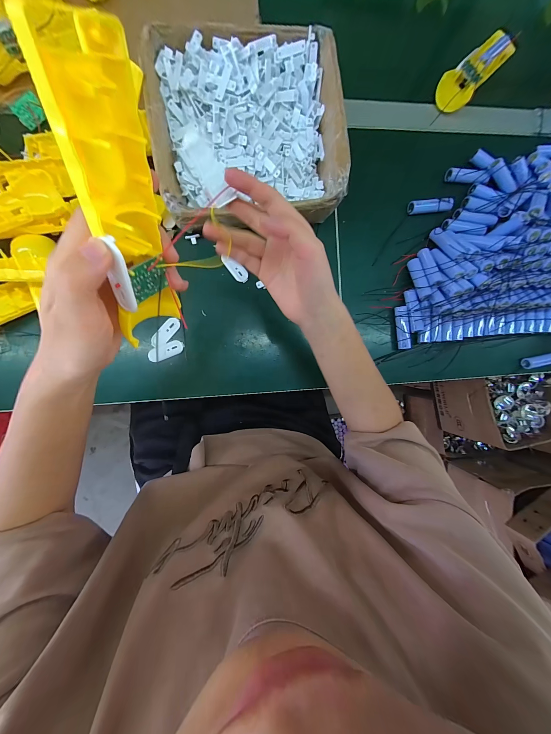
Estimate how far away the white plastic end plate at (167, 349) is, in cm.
37.1
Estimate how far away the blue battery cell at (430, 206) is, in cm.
40.9
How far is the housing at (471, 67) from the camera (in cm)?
40.0
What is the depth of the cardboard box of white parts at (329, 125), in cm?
34.1
